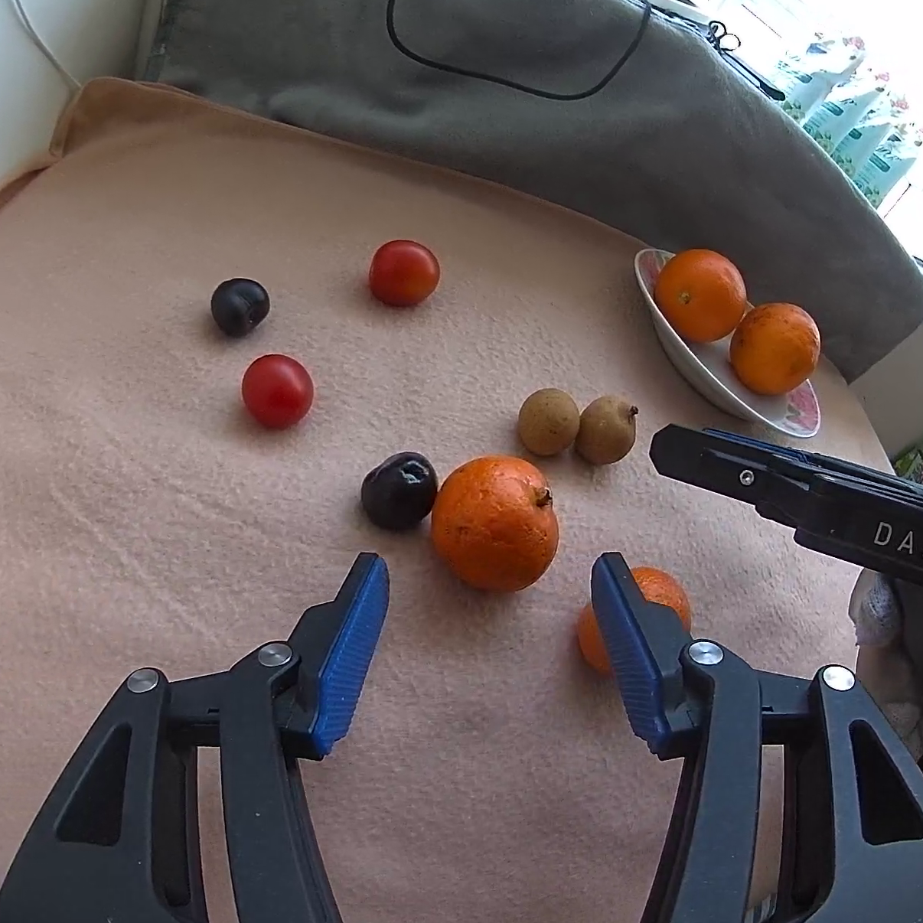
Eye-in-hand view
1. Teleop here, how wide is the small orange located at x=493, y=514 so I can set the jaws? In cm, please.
3.5
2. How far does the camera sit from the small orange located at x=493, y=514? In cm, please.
12.3
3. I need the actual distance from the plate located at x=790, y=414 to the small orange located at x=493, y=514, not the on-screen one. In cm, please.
27.2
